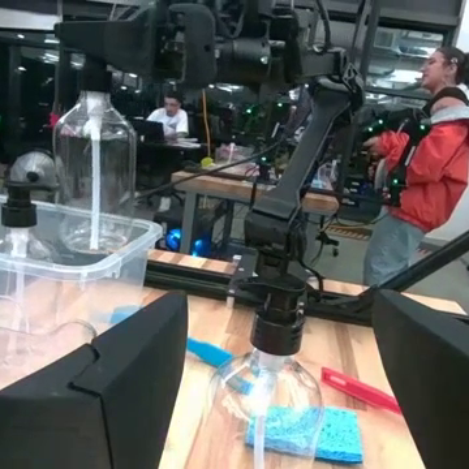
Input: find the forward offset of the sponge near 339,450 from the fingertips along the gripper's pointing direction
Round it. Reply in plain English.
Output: The approach-axis offset between the TCP and the sponge near 339,450 is 18cm.
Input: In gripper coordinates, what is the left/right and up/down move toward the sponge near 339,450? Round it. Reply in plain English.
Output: The sideways and vertical offset from the gripper's axis to the sponge near 339,450 is 7cm right and 24cm down.
